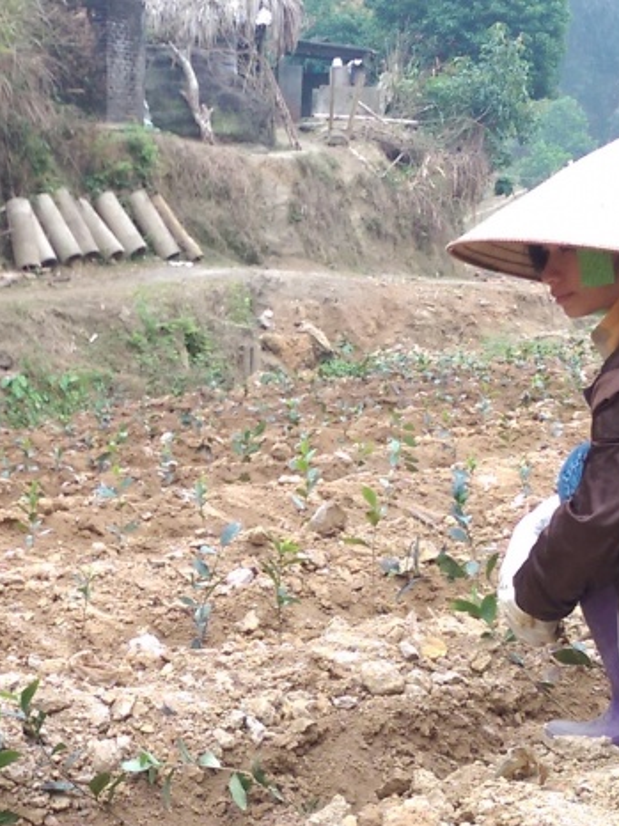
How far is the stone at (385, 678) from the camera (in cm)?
274.4
